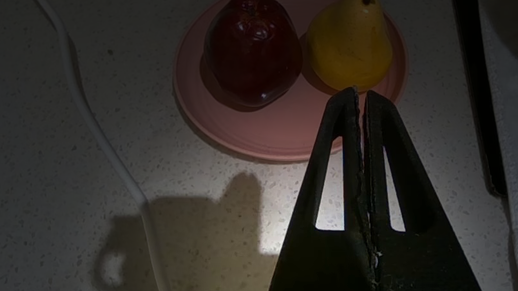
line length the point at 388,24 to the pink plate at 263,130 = 6.1 in.
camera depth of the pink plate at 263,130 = 12.8 in.
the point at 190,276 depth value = 11.2 in.
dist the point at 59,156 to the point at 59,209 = 1.7 in.
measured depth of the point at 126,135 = 13.4 in.
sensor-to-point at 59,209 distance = 12.4 in.
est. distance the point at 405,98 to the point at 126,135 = 9.0 in.
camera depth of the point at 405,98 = 13.4 in.
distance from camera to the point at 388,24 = 14.3 in.
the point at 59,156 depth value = 13.2 in.
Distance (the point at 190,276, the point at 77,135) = 5.7 in.
